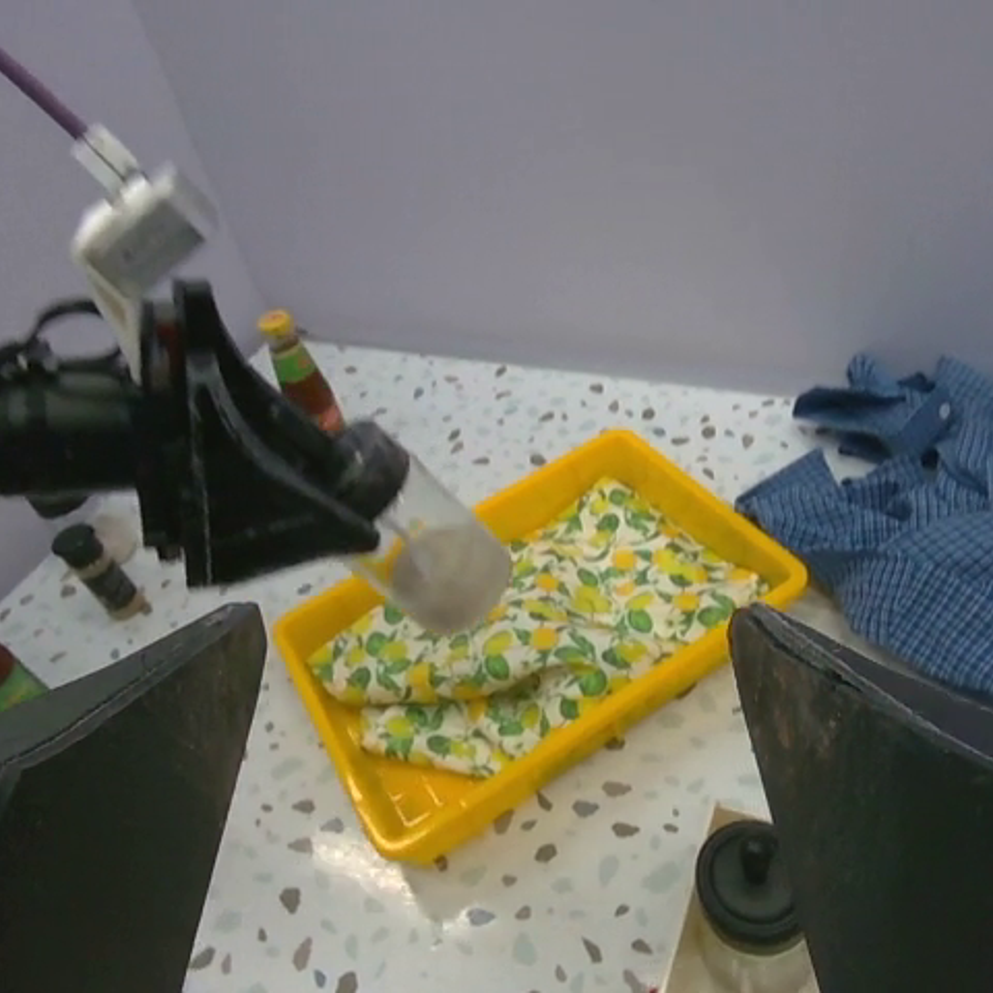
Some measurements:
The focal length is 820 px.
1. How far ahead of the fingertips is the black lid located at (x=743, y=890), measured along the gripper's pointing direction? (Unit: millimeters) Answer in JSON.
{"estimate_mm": 34}
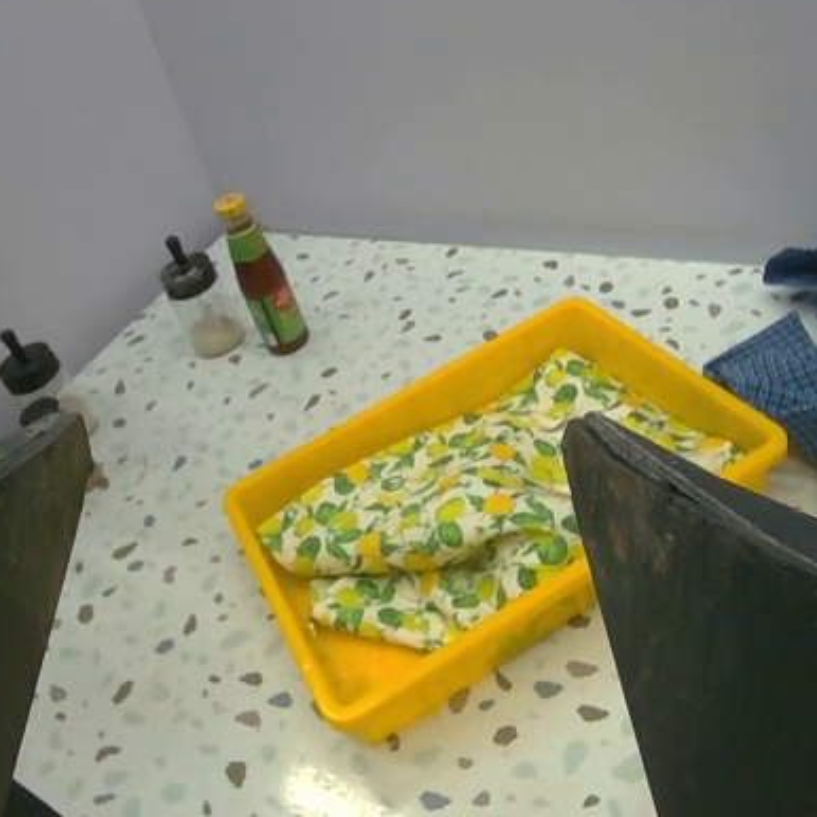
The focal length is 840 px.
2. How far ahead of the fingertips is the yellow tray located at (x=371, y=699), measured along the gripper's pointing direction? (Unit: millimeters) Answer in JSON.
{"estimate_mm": 68}
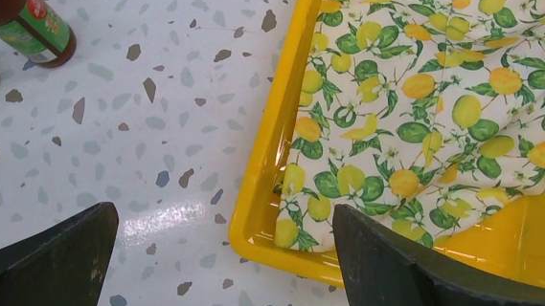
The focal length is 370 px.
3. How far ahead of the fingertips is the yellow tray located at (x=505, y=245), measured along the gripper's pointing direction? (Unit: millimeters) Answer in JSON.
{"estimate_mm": 64}
